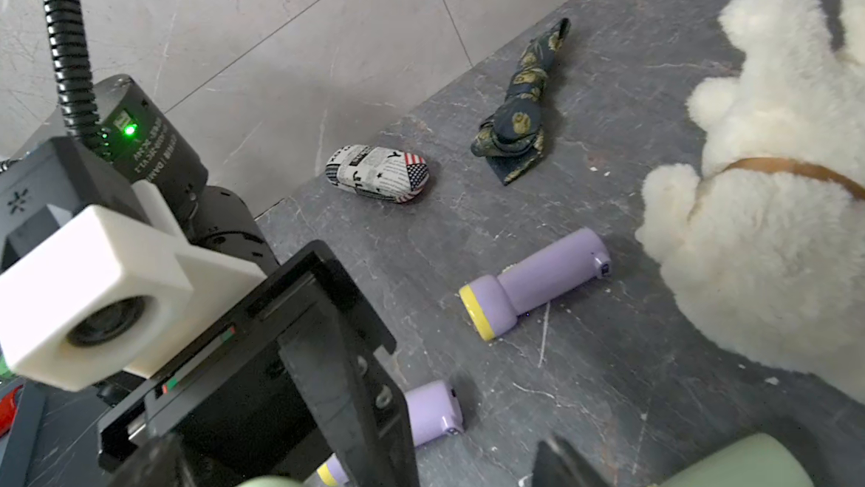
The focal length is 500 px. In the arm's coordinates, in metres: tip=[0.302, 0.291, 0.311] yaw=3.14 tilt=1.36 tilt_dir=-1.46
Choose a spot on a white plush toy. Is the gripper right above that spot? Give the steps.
White plush toy: pixel (854, 139)
Going straight down, the gripper lands: below the picture
Error right in the picture ≈ 0.221 m
Error up in the picture ≈ 0.194 m
Picture right, in the arm's axes = (cos(yaw), sin(yaw)) = (cos(3.14), sin(3.14)) = (-1.000, 0.002)
Picture up, in the arm's axes = (-sin(yaw), cos(yaw)) = (-0.002, -1.000)
Move = error right × picture right + error up × picture up = 0.221 × (-1.000, 0.002) + 0.194 × (-0.002, -1.000) = (-0.221, -0.194) m
Goal = tip + move = (0.302, 0.291) + (-0.221, -0.194) = (0.081, 0.097) m
Length of the move = √((-0.221)² + (-0.194)²) = 0.294 m
Lined up (within 0.02 m)? 0.294 ≥ 0.02, so no
